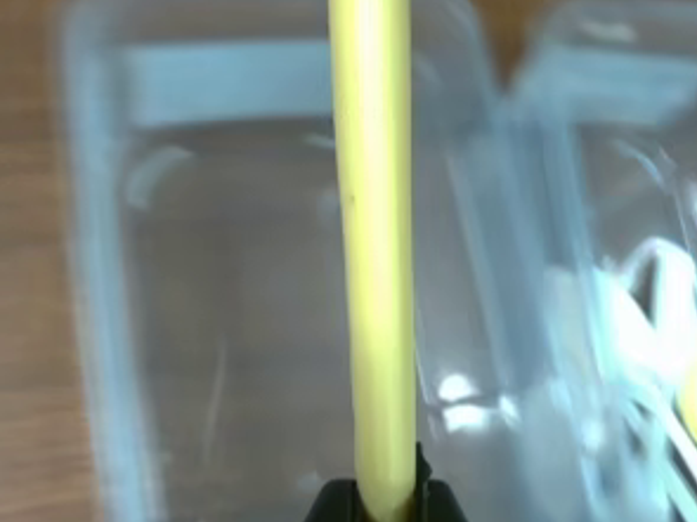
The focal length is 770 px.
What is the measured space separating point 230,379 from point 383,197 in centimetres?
23.0

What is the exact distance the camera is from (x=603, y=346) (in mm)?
323

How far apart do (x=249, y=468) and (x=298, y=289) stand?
7.3cm

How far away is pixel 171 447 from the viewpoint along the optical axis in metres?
0.290

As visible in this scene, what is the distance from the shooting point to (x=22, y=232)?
11.72 inches

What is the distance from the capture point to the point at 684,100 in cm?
34.0

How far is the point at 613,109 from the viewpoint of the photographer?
346 mm

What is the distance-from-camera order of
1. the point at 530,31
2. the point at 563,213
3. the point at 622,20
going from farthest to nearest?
1. the point at 530,31
2. the point at 563,213
3. the point at 622,20

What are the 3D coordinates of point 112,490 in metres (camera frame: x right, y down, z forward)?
(-0.084, 0.082, 0.282)

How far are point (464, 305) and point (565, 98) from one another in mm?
101

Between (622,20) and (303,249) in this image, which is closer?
(622,20)

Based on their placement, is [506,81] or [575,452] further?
[506,81]

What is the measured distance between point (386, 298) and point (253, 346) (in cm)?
22.6

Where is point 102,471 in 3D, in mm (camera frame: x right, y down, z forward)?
(-88, 76, 283)

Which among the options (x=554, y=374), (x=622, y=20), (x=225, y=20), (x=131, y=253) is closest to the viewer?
(x=225, y=20)

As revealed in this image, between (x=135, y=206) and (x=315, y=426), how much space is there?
0.112 metres

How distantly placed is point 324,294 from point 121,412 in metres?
0.090

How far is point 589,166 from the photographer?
0.358 m

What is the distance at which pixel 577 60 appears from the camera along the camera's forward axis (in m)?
0.300

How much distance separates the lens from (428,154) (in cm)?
34.5

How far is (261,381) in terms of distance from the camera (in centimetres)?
30.3

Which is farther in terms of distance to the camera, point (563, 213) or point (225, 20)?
point (563, 213)

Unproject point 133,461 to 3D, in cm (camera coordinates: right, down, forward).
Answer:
(-7.8, 7.3, 28.6)
